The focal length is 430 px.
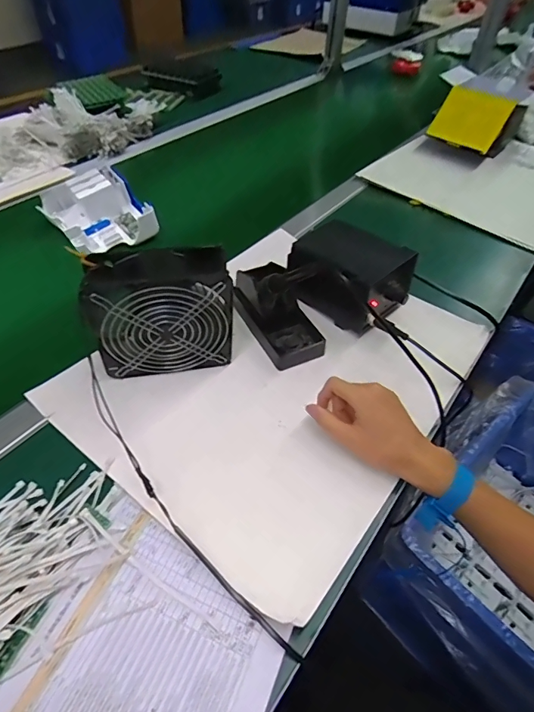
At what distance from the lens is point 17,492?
42.1 centimetres

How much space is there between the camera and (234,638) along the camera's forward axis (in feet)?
1.163

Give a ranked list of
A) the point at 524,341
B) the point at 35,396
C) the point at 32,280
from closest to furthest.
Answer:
the point at 35,396 < the point at 32,280 < the point at 524,341

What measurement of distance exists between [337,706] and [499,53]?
1714mm

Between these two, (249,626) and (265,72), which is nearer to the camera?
(249,626)

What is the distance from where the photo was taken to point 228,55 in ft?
4.625

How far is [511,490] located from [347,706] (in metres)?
0.478

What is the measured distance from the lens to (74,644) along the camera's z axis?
345mm

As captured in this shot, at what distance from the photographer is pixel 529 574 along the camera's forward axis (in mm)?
419

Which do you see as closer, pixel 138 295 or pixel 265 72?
pixel 138 295

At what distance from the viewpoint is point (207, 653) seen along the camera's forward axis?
348 millimetres

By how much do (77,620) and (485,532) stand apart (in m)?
0.385

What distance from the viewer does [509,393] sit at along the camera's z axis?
726mm

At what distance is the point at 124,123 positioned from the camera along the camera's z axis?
2.940 feet

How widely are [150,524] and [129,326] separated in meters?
0.200

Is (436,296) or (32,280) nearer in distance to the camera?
(436,296)

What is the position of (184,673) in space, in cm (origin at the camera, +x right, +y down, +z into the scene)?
(-6.5, 25.0, 34.0)

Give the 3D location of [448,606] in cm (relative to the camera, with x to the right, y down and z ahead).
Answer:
(22.6, 31.2, 53.7)

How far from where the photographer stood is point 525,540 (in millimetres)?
418

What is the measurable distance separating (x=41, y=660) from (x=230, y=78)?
1.640m

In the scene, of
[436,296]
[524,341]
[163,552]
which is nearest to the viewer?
[163,552]

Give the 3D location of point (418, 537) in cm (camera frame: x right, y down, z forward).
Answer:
(20.3, 24.3, 57.6)

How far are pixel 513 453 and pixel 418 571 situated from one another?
0.375 meters
